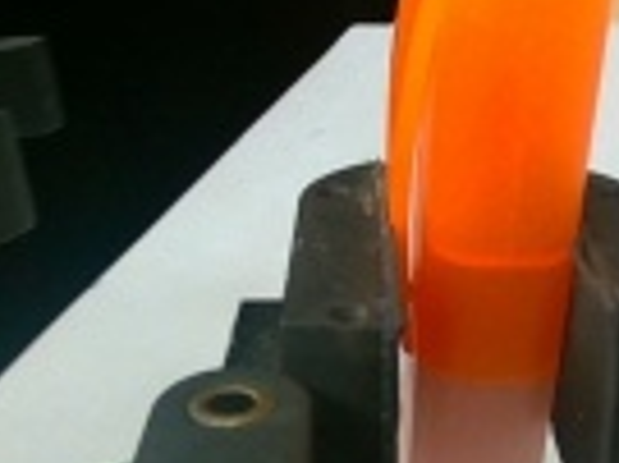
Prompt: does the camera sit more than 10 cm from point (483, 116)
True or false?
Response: False

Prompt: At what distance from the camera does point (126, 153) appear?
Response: 138.4 cm

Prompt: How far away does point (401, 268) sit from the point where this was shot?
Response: 7.7 cm

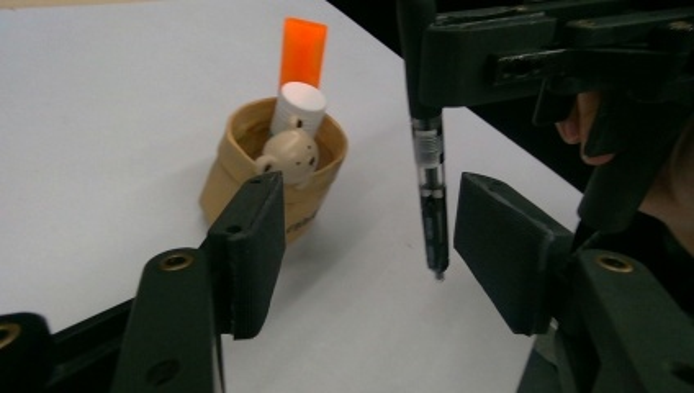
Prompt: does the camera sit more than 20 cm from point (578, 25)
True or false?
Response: False

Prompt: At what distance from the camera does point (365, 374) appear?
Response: 21.6 cm

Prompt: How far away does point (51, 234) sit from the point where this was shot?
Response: 20.2 cm

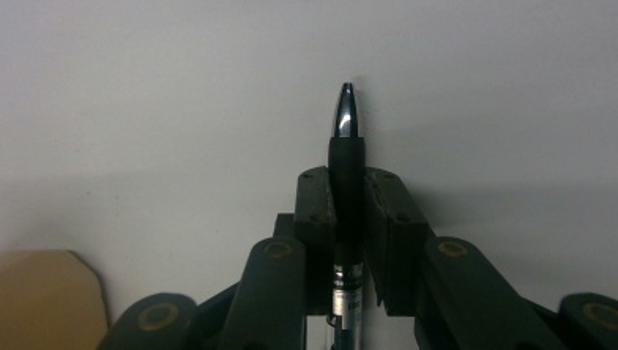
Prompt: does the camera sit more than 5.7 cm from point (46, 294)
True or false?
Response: True

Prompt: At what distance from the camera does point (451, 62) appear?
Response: 9.4 cm

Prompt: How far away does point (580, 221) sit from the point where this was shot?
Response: 9.0 cm

